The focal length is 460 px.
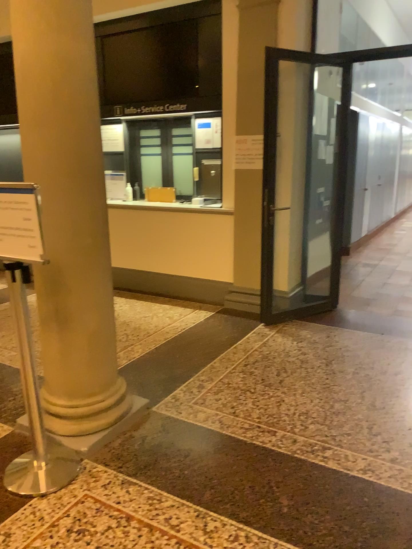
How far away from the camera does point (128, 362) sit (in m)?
3.35

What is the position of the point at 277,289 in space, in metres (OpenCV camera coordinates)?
(0.69, 0.20, 4.40)

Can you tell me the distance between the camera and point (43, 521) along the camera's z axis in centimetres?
188

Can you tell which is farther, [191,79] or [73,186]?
[191,79]

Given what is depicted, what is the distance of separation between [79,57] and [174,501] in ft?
6.67

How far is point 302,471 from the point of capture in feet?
7.09

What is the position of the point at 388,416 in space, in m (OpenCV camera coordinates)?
(1.05, 0.85, 2.61)

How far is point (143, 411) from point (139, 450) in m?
0.38

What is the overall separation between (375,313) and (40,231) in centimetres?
331

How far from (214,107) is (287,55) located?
3.35 feet

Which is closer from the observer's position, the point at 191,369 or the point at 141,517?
the point at 141,517

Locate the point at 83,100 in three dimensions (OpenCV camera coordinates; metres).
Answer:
(-0.57, -0.79, 2.13)

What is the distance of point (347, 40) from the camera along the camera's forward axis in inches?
162

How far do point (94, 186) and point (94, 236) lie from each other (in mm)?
244

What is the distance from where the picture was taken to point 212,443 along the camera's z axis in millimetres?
2377

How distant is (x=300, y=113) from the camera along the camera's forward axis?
4.05 m

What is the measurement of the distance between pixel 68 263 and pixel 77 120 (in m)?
0.69

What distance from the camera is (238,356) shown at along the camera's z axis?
346cm

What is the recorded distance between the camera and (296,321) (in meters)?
4.18

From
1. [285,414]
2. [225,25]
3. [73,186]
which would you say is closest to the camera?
[73,186]

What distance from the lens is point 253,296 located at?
4.47m

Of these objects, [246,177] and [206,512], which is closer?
[206,512]

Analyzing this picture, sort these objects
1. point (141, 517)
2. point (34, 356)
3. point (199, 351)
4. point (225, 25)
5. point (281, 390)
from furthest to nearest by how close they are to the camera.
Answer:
point (225, 25) > point (199, 351) > point (281, 390) > point (34, 356) > point (141, 517)
